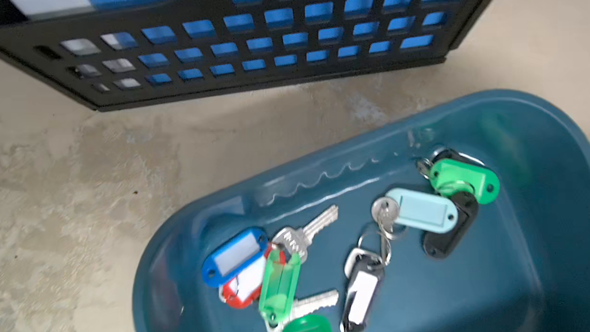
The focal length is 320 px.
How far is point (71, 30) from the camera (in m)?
0.146
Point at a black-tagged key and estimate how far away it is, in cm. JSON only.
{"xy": [366, 277], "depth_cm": 21.0}
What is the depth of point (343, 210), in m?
0.218
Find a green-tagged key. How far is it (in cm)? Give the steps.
Position in the image: (454, 176)
Endpoints: (428, 173), (499, 188)
Size in pixels = sqrt((499 - 428)^2 + (188 - 173)^2) = 73 px
Physical size: about 4.9 cm
Distance from the camera = focal length * physical size / size in pixels = 320 * 4.9 / 73 = 21.5 cm
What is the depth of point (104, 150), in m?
0.224
